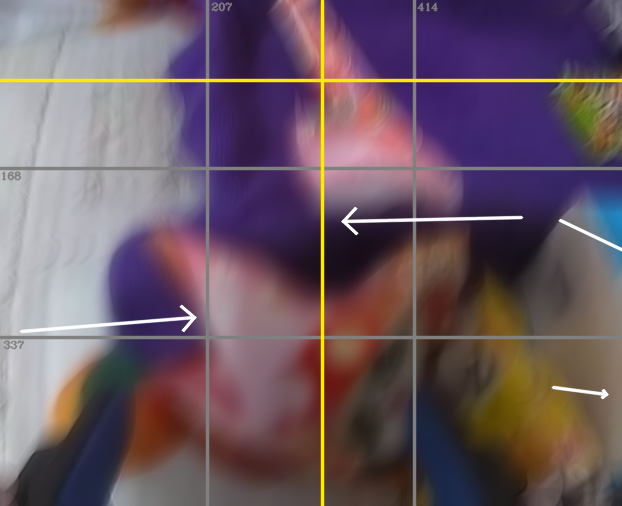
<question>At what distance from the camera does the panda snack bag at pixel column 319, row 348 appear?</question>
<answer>11.5 cm or so.</answer>
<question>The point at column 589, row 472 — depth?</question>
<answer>The point at column 589, row 472 sits about 10.3 cm away.</answer>
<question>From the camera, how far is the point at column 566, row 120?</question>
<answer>Roughly 26.9 cm.</answer>
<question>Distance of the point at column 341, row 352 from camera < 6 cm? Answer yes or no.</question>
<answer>No.</answer>
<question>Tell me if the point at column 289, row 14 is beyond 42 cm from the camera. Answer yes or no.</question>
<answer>No.</answer>
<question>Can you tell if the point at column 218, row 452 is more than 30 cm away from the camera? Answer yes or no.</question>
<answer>No.</answer>
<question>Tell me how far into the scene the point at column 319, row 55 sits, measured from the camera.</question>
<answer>It's roughly 22.1 cm from the lens.</answer>
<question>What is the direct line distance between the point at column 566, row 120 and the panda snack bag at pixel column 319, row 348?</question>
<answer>Roughly 23.9 cm in a straight line.</answer>
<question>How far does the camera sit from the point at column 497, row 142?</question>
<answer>The camera is 24.2 cm from the point at column 497, row 142.</answer>
